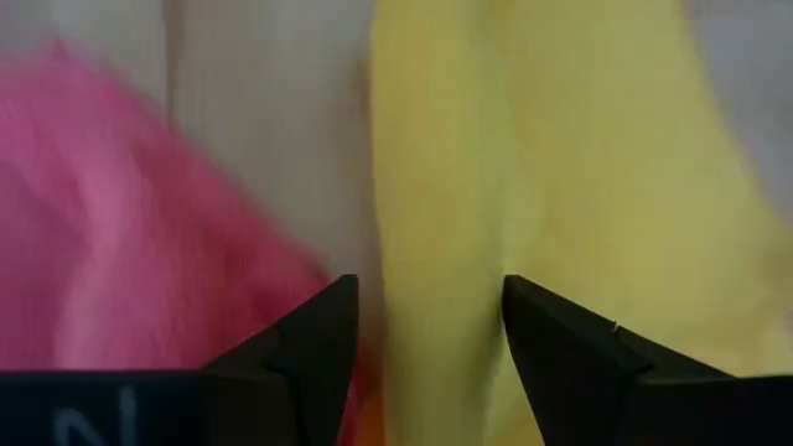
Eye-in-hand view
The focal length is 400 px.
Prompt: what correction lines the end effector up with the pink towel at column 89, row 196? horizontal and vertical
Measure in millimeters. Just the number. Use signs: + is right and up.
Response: (-99, +25)

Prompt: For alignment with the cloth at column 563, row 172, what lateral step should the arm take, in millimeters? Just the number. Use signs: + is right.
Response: +56

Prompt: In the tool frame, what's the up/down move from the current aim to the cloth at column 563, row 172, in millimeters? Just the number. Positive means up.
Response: +21

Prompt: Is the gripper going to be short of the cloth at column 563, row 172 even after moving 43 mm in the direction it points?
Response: Yep.

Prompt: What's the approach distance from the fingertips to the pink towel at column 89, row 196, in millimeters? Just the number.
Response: 13

